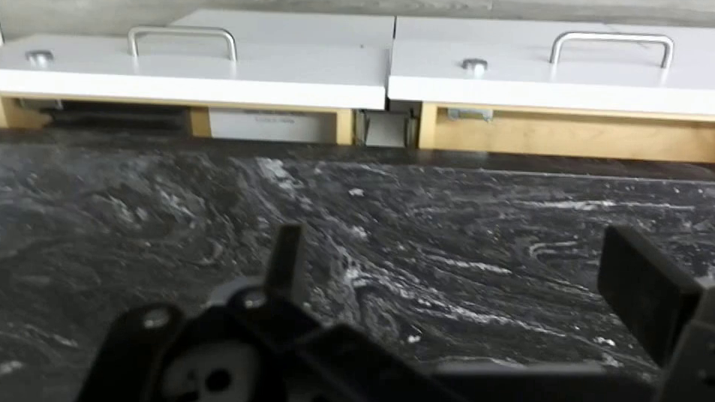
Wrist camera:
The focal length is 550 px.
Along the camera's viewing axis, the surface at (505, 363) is 0.518m out.
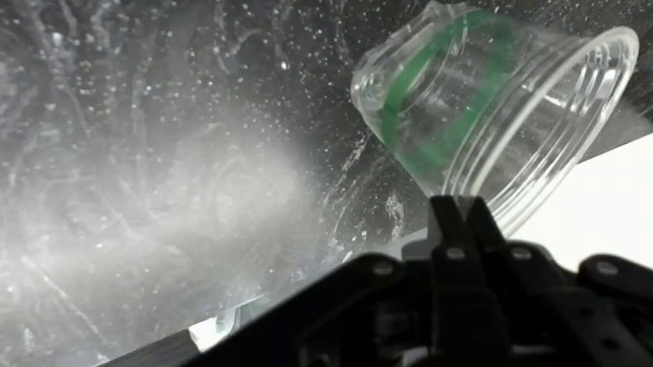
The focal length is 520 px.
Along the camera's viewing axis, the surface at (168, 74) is 0.194m out.
